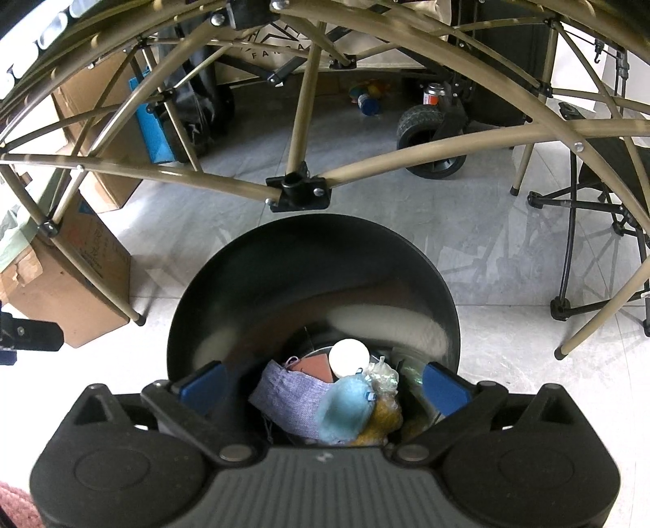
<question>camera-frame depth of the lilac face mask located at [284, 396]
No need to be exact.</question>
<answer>Looks like 360mm.</answer>
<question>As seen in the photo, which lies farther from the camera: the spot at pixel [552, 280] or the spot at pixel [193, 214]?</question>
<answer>The spot at pixel [193, 214] is further away.</answer>
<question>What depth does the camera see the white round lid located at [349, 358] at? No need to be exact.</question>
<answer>It's 435mm away.</answer>
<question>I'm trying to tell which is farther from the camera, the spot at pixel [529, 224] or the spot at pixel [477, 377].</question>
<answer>The spot at pixel [529, 224].</answer>
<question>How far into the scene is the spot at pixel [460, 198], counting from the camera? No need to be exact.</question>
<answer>628mm.</answer>
